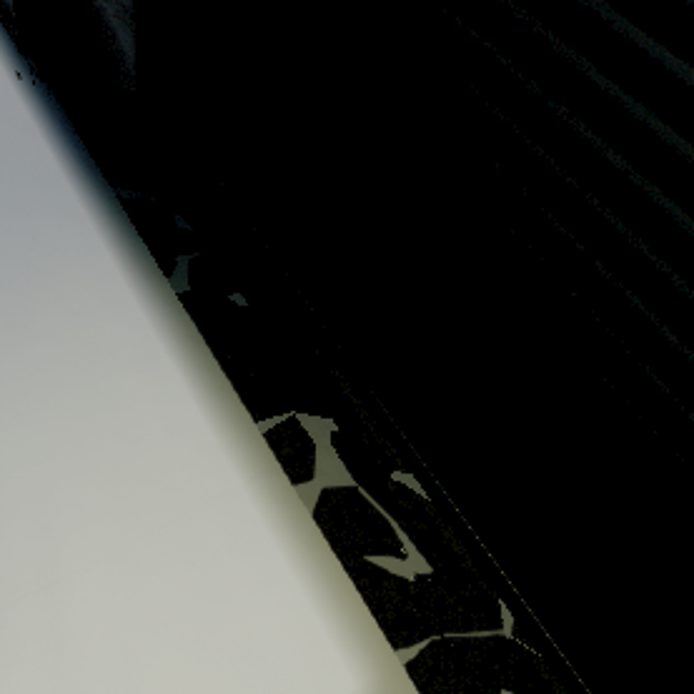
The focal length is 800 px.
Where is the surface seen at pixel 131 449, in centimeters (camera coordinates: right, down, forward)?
(-81, 36, 299)

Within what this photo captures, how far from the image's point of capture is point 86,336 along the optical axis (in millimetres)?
3194

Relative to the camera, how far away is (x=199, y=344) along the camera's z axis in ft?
10.8

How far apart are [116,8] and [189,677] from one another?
255 centimetres

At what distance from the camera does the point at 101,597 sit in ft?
8.84

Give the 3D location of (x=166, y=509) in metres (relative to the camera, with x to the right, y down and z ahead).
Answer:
(-0.65, 0.55, 2.90)

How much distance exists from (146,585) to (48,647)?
34cm

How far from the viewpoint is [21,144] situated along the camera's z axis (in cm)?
369

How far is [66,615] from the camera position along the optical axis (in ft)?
8.72

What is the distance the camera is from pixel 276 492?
301 cm

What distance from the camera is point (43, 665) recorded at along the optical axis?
2.57m

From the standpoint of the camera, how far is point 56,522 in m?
2.80

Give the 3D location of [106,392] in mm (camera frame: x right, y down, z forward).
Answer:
(-942, 158, 3089)

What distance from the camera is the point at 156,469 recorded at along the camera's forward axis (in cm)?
296

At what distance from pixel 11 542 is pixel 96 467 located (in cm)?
37
